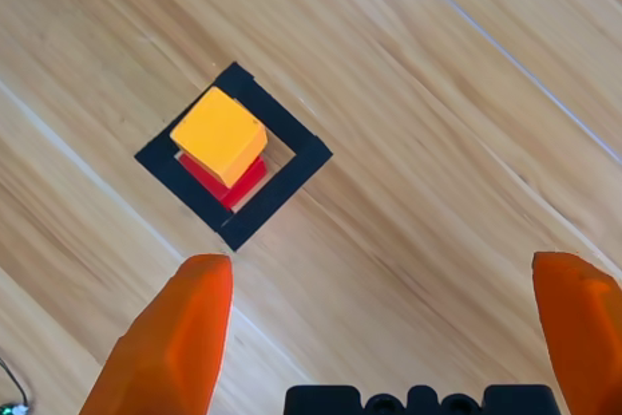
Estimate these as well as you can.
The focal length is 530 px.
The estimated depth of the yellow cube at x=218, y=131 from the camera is 30.5 cm.
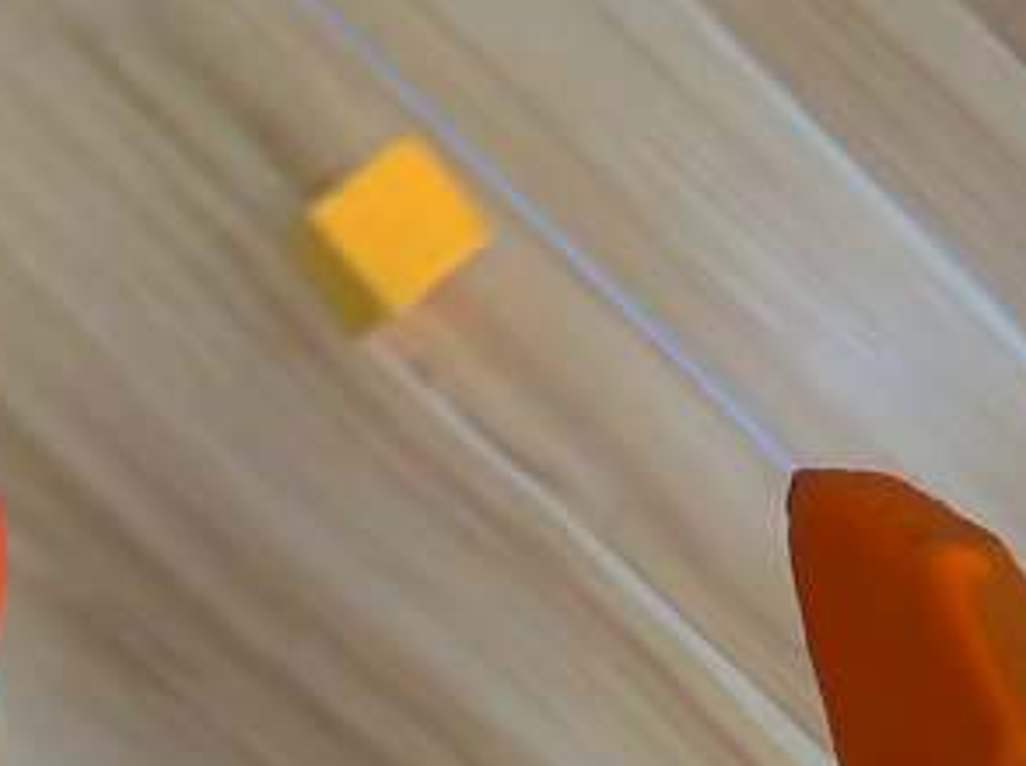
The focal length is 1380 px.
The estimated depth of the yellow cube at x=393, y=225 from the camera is 38.9 cm.
